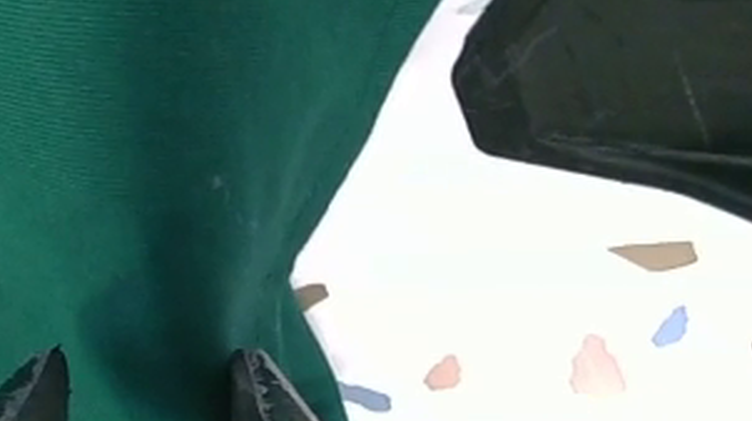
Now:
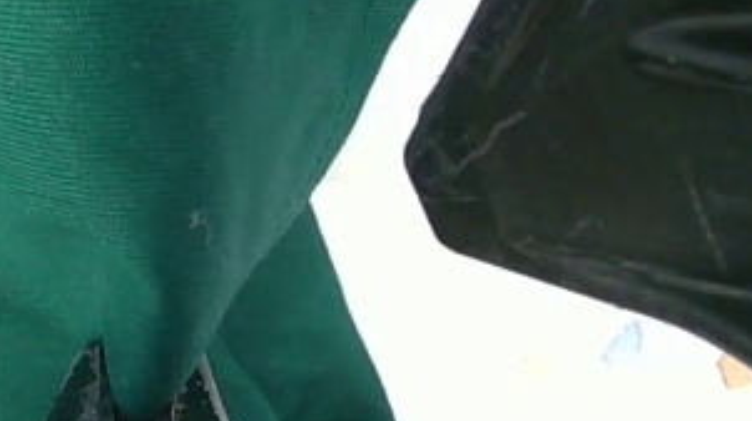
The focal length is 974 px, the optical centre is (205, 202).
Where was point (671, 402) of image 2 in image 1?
[711, 382]
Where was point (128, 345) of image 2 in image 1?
moved
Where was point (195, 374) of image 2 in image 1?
moved
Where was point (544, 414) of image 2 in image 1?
[600, 393]
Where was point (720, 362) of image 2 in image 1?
out of view
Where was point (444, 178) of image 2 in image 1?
moved
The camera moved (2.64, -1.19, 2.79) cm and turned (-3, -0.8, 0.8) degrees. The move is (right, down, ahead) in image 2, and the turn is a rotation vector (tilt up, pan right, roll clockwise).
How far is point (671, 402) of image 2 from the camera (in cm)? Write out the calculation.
Same point in image 1: (711, 382)
Lens distortion: small
With the camera's turn undone = (711, 382) rotated by (3, 0.8, -0.8) degrees = (726, 324)
Parallax in y = 324 − 402 = -78 px
Pixels from centre = 324 − 202 = 122 px
Depth = (focal length × move down − pixels from centre × move ahead) ÷ parallax = (974 × (-1.19) − 122 × 2.79) ÷ (-78) = (-1159.06 − 340.38) ÷ (-78) = -1499.44 ÷ (-78) = 19.2 cm
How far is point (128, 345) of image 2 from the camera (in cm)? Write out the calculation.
Same point in image 1: it moved, so can't triangulate
Depth by eye ≈ 12.9 cm
